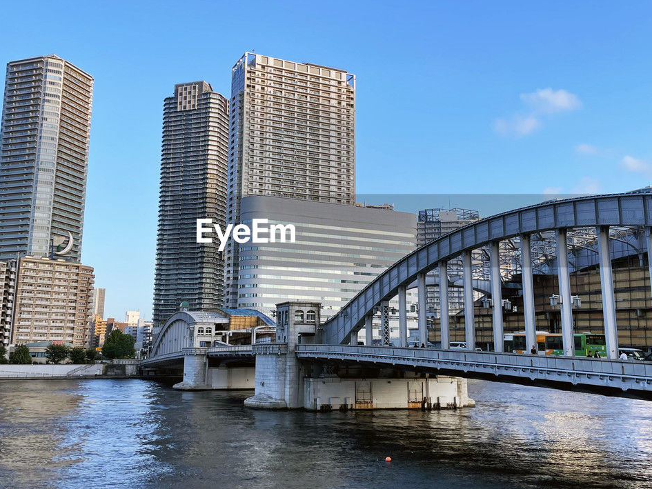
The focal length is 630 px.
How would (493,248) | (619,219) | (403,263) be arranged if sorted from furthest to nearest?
(403,263)
(493,248)
(619,219)

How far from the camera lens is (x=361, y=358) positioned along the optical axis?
209 ft

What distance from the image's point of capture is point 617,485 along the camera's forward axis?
122ft

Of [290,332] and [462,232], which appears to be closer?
[462,232]

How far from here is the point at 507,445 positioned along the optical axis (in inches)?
2058

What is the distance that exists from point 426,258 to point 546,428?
65.5ft

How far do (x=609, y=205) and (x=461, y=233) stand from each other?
16.7 meters

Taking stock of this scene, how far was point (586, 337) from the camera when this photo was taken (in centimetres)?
7509

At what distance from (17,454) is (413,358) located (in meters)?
31.6

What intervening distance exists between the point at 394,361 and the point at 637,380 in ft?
86.2

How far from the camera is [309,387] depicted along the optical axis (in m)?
78.6

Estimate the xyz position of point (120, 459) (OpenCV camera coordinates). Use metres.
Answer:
(-14.60, 15.28, 44.54)

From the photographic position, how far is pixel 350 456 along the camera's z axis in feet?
152

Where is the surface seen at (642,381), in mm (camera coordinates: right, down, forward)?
(16190, 7024, 32950)

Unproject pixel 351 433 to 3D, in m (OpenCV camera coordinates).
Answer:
(2.32, 17.40, 58.45)

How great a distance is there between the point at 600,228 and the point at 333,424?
33502 millimetres

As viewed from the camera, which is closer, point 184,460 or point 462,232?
point 184,460

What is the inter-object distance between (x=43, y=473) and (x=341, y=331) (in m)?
44.6

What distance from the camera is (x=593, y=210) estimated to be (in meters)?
45.6

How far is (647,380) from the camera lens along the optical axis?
107ft

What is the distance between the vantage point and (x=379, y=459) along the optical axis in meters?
45.6

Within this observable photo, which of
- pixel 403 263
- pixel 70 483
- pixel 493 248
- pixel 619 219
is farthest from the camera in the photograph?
pixel 403 263
